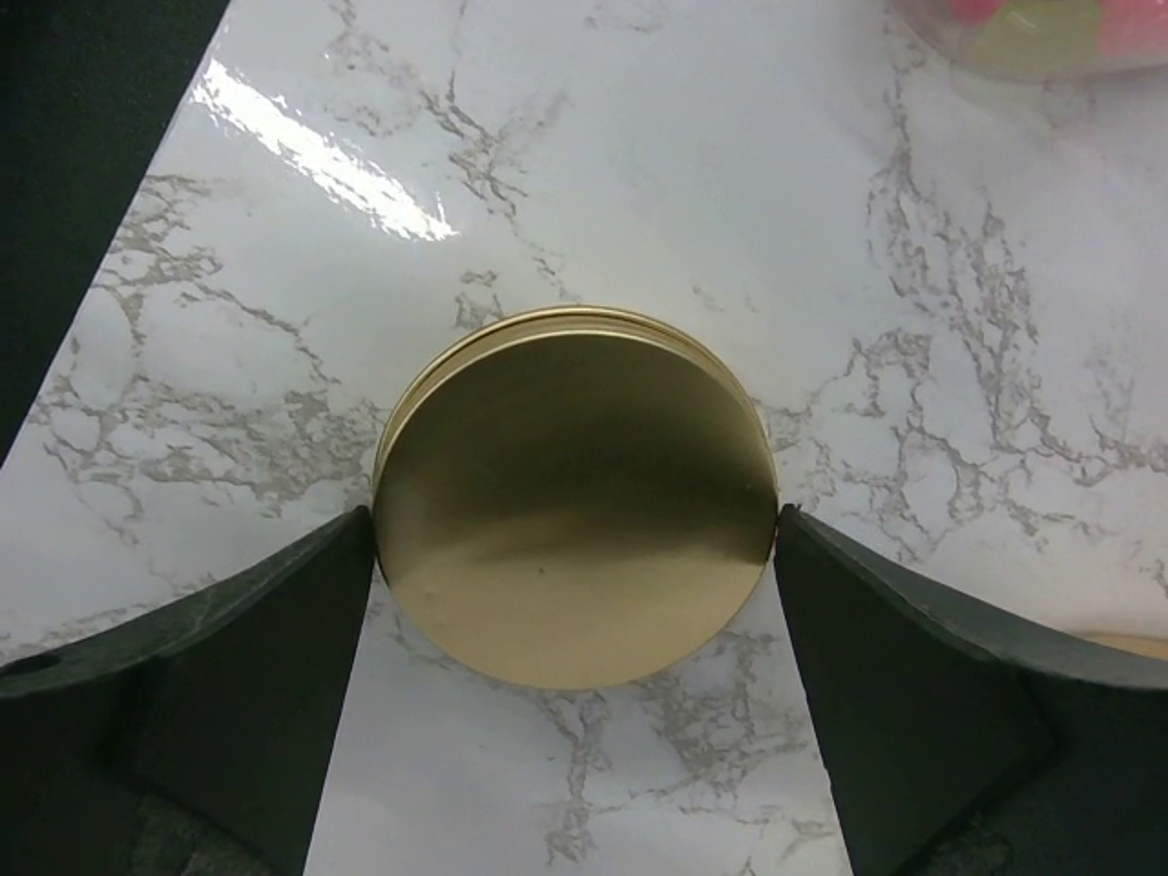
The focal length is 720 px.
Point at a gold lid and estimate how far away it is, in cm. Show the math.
Pixel: (577, 497)
Edges: (375, 498), (776, 498)
Apparent size = 776 - 375 = 401 px
Actual size ≈ 8.0 cm
Distance from the camera = focal length × actual size / apparent size = 720 × 8.0 / 401 = 14.4 cm
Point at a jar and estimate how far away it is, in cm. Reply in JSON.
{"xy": [1028, 41], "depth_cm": 12.8}
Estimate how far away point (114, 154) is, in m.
0.125
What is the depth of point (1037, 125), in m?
0.133
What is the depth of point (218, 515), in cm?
15.0
